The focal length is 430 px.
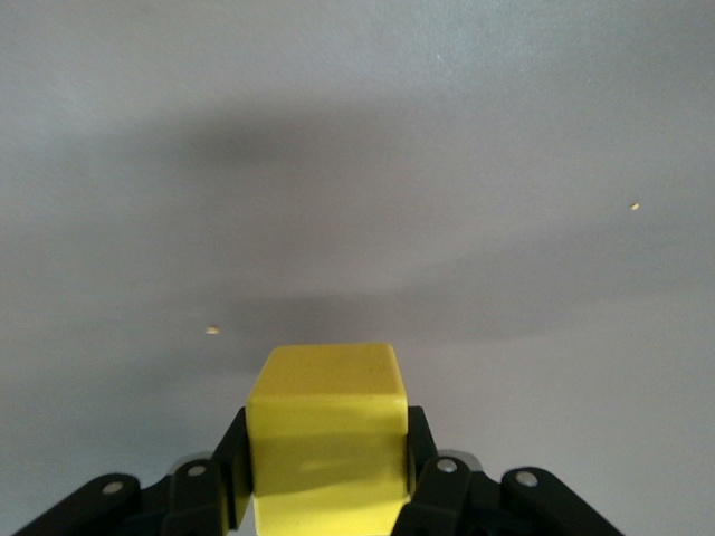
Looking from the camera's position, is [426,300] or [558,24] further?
[426,300]

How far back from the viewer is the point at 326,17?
0.193m

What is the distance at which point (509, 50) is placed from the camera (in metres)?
0.197

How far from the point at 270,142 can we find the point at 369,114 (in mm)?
51

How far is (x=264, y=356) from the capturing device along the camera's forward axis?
0.877 ft

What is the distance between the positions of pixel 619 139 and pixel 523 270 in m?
0.080

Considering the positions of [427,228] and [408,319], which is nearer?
[427,228]

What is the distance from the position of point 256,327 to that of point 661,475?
0.298 m

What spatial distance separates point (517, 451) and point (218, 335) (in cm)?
21.4

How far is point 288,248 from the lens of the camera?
23.8 centimetres

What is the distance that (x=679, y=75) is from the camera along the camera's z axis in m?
0.200

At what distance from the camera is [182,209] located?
230 mm

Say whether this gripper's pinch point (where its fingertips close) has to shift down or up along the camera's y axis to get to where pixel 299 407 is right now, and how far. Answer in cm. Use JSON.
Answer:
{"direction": "up", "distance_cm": 2.0}

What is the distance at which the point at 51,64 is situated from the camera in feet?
0.665

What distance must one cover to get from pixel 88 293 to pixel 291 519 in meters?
0.194

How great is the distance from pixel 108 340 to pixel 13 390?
0.271 feet

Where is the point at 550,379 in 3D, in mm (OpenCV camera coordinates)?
(119, 69, 270)

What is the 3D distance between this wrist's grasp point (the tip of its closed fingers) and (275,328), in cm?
10.6

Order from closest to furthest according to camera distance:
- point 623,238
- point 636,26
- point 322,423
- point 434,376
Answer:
point 322,423
point 636,26
point 623,238
point 434,376

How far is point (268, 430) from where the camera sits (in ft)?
0.415

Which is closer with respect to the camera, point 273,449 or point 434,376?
point 273,449

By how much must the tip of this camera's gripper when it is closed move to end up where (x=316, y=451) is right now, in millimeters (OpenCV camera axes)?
(-2, -6, -36)

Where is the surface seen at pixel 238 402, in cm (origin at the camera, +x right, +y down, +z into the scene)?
(-8.0, 8.7, 28.2)

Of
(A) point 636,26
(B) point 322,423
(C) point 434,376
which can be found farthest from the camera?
(C) point 434,376

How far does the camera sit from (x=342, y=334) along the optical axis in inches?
10.22

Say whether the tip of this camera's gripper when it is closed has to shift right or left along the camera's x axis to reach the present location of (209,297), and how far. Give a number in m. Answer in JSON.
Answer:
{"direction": "left", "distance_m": 0.077}

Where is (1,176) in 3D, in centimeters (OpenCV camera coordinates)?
(-18.8, -4.9, 22.5)
